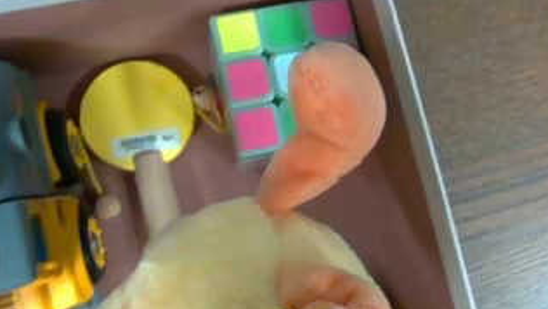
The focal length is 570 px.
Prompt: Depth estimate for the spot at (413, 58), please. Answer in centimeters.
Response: 28.7

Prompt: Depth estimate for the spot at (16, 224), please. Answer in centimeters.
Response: 19.5

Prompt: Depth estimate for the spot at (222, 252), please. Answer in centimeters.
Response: 12.1

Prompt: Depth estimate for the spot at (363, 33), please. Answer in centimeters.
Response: 21.6

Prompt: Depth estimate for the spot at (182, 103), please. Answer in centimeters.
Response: 26.5

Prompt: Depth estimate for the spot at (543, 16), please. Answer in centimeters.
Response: 29.7

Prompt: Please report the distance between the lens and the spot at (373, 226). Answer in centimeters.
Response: 26.3

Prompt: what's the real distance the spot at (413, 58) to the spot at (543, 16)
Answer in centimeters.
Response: 8.1

